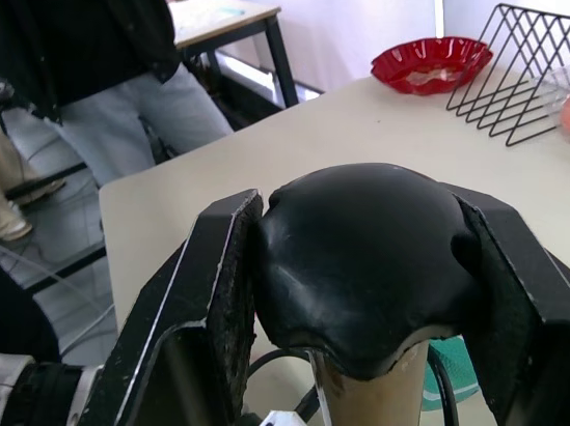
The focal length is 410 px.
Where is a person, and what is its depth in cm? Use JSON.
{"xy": [88, 32], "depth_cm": 89.5}
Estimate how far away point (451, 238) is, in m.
0.070
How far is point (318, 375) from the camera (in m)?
0.089
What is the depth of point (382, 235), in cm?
6.8
